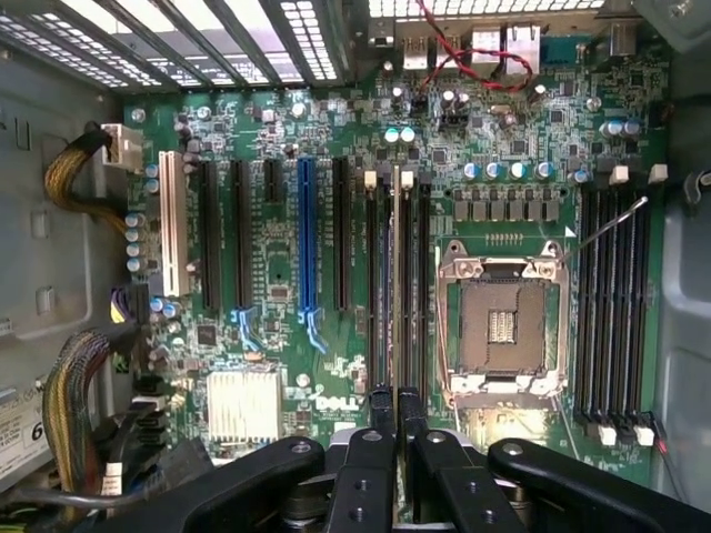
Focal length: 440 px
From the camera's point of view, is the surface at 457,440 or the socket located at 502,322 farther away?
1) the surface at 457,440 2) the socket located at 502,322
2
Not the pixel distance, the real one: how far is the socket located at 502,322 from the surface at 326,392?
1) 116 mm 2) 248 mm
1
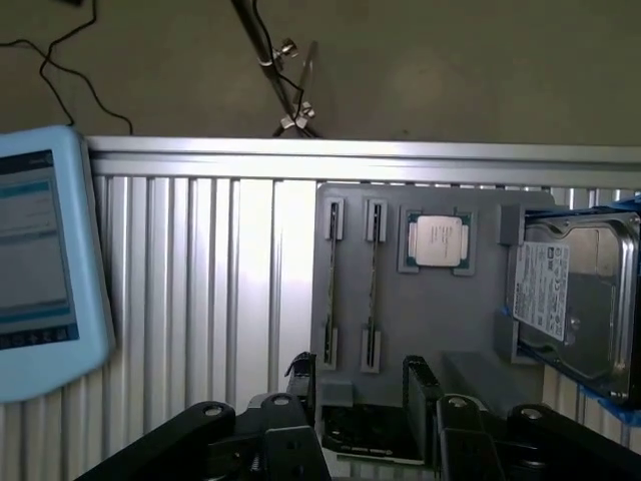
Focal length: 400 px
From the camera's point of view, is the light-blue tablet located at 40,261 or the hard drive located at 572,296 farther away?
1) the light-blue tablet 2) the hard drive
1
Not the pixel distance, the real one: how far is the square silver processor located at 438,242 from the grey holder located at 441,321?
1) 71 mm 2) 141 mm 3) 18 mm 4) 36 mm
1
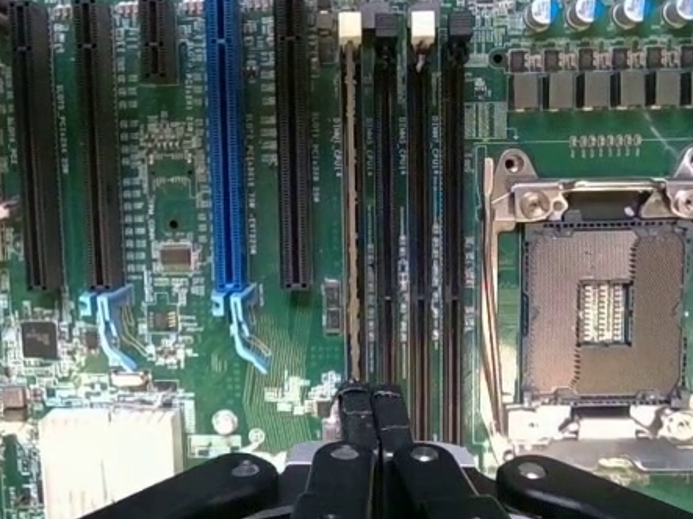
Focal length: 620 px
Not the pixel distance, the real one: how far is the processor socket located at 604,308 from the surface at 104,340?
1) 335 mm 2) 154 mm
2
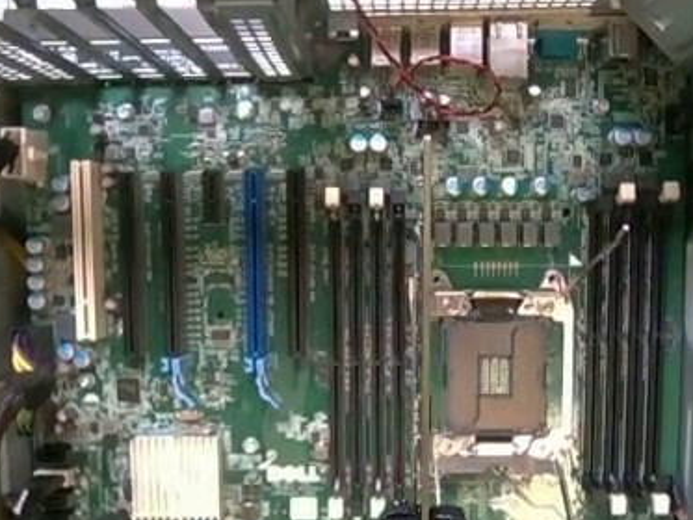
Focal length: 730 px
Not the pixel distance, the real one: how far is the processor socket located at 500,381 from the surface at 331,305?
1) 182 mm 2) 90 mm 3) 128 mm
2
